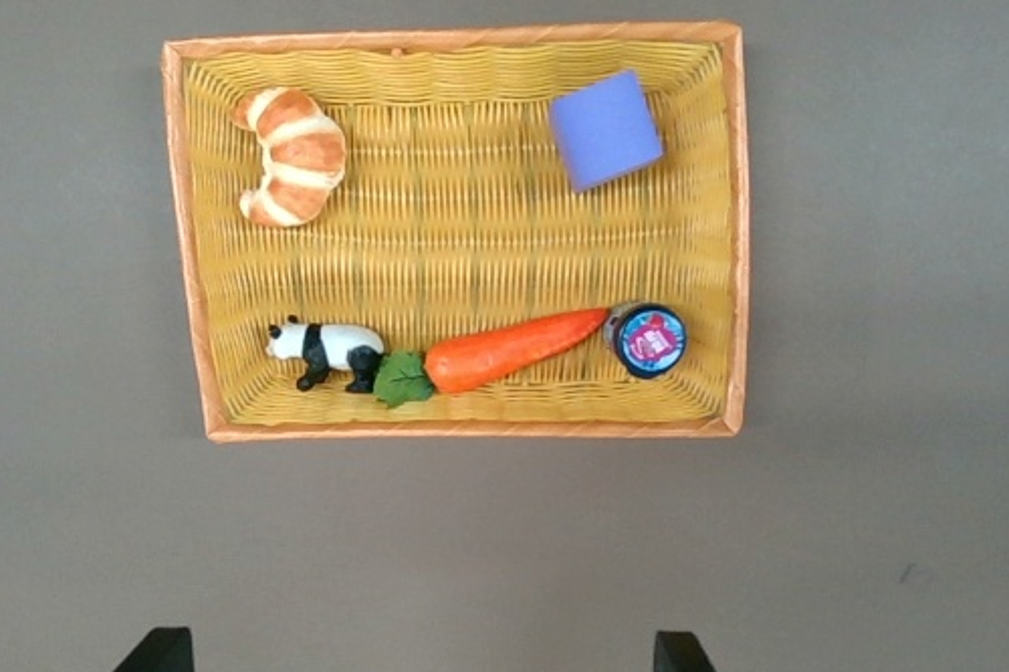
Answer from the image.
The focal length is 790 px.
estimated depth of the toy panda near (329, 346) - 59.6cm
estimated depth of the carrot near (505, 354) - 59.4cm
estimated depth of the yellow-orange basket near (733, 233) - 54.0cm
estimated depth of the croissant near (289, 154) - 55.6cm
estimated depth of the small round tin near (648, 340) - 52.6cm
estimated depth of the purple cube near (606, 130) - 52.3cm
